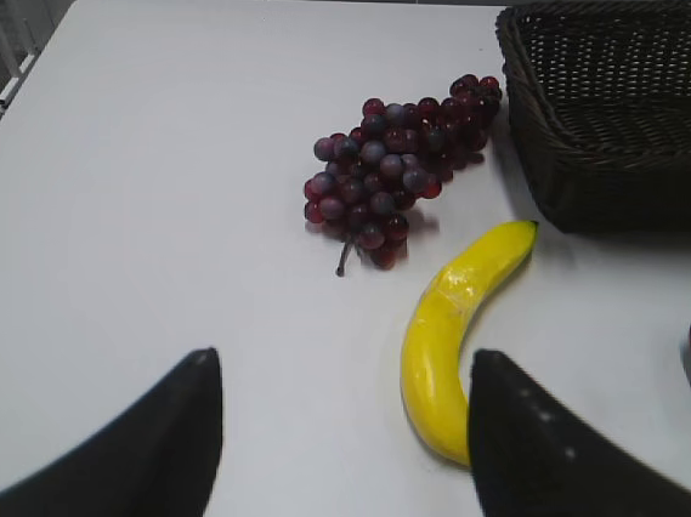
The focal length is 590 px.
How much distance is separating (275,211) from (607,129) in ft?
0.98

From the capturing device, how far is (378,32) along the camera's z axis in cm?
63.6

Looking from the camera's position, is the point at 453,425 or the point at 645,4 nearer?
the point at 453,425

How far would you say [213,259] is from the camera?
43.5cm

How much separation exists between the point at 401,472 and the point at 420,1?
546 millimetres

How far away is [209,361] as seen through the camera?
11.1cm

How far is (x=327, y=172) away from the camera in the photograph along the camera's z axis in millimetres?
445

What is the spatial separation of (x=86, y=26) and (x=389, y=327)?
1.531ft

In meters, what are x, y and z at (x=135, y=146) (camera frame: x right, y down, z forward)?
(-0.180, -0.096, 0.505)

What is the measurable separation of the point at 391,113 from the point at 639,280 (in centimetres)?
21.9

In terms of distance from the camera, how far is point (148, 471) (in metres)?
0.08

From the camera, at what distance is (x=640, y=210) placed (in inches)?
16.97

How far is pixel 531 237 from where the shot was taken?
428 millimetres

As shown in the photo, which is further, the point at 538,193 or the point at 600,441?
the point at 538,193

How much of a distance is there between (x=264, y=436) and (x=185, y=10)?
1.608ft

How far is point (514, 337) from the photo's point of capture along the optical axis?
40.7cm

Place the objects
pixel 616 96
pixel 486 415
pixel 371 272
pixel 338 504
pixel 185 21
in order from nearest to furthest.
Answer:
pixel 486 415, pixel 338 504, pixel 371 272, pixel 616 96, pixel 185 21

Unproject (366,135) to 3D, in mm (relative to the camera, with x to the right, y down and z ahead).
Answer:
(16, -94, 449)

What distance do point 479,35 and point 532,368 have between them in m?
0.40

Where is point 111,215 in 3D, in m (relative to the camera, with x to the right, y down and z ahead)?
(-0.180, -0.033, 0.455)

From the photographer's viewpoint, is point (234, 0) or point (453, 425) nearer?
point (453, 425)

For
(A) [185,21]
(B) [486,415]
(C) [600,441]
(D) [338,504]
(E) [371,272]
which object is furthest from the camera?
(A) [185,21]

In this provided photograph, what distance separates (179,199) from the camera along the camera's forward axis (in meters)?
0.47
